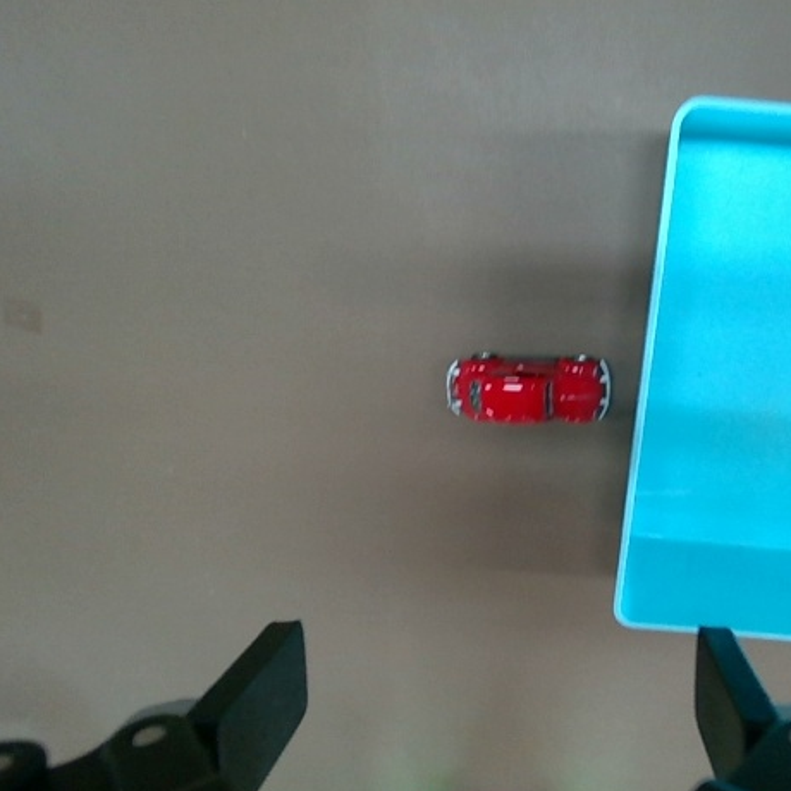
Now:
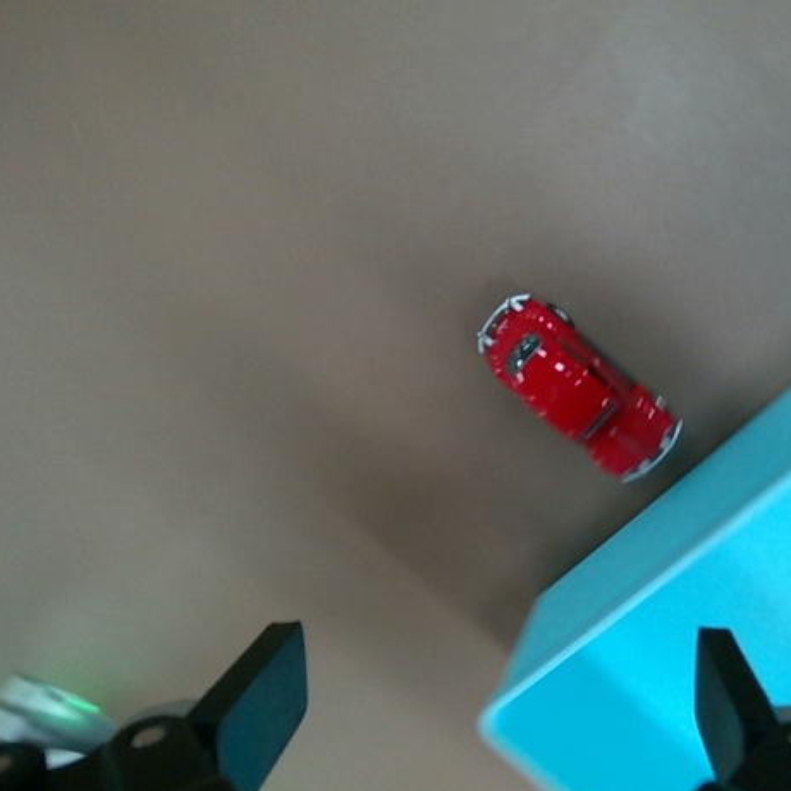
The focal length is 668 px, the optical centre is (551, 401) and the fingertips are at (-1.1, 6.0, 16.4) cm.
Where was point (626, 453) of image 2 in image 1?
[585, 402]
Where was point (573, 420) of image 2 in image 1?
[536, 410]
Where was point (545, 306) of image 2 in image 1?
[472, 358]
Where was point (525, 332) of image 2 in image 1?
[470, 383]
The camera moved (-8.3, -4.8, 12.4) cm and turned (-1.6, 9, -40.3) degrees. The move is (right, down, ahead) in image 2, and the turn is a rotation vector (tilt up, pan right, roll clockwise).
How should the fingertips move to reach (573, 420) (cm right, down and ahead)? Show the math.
In image 1: (536, 410)
Lens distortion: small
Without the rotation = (536, 410) rotated by (1.6, -9, 40.3) degrees = (442, 345)
Parallax in x = 442 - 573 = -131 px
Pixels from centre = 442 - 551 = -109 px
Depth = (focal length · move right - pixels from centre · move ahead) / parallax = (668 · (-8.3) - (-109) · 12.4) / (-131) = (-5544.4 - (-1351.6)) / (-131) = -4192.8 / (-131) = 32.0 cm
Right of the camera = (x - centre x) · depth / focal length = (573 - 551) · 32.0 / 668 = 1.1 cm
Down from the camera = (y - centre y) · depth / focal length = (420 - 401) · 32.0 / 668 = 0.9 cm
From the fingertips = (right, down, depth) - fingertips = (1.1, 0.9, 32.0) - (-1.1, 6.0, 16.4) = (2.2, -5.1, 15.6) cm
Between the fingers? no
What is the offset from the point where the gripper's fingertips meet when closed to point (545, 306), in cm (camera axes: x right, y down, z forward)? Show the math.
In image 1: (472, 358)
Lens distortion: small
Without the rotation = (472, 358) rotated by (1.6, -9, 40.3) degrees = (426, 261)
Parallax in x = 426 - 545 = -119 px
Pixels from centre = 426 - 551 = -125 px
Depth = (focal length · move right - pixels from centre · move ahead) / parallax = (668 · (-8.3) - (-125) · 12.4) / (-119) = (-5544.4 - (-1550)) / (-119) = -3994.4 / (-119) = 33.6 cm
Right of the camera = (x - centre x) · depth / focal length = (545 - 551) · 33.6 / 668 = -0.3 cm
Down from the camera = (y - centre y) · depth / focal length = (306 - 401) · 33.6 / 668 = -4.8 cm
From the fingertips = (right, down, depth) - fingertips = (-0.3, -4.8, 33.6) - (-1.1, 6.0, 16.4) = (0.8, -10.8, 17.2) cm
Between the fingers? no
